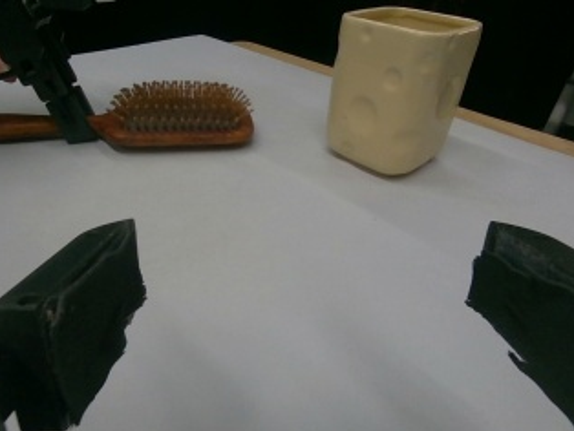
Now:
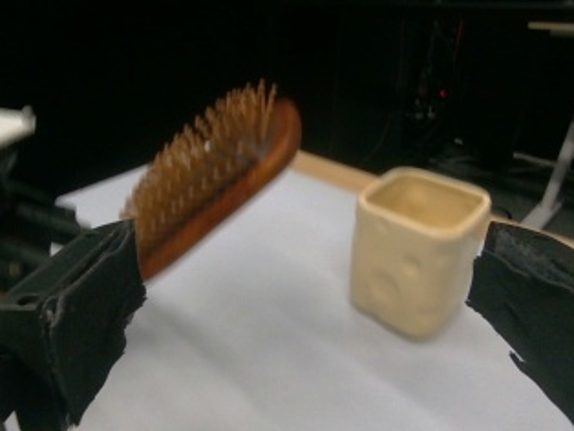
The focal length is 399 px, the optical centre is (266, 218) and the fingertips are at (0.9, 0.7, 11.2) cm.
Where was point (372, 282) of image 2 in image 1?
[349, 111]
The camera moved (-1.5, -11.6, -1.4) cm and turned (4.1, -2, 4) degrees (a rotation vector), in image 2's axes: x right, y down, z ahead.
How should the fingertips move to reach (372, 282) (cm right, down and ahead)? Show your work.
Match in image 1: (349, 111)
Lens distortion: small
Without the rotation = (349, 111) rotated by (-4.1, 2, -4) degrees = (355, 134)
Shift in y = 134 - 282 = -148 px
Pixels from centre = 134 - 218 = -84 px
Depth = (focal length * move down - pixels from centre * move ahead) / shift = (399 * (-11.6) - (-84) * (-1.4)) / (-148) = (-4628.4 - 117.6) / (-148) = -4746 / (-148) = 32.1 cm
Right of the camera = (x - centre x) * depth / focal length = (372 - 266) * 32.1 / 399 = 8.5 cm
Down from the camera = (y - centre y) * depth / focal length = (282 - 218) * 32.1 / 399 = 5.1 cm
From the fingertips = (right, down, depth) - fingertips = (8.5, 5.1, 32.1) - (0.9, 0.7, 11.2) = (7.6, 4.4, 20.9) cm
Is that point where the fingertips would close? no
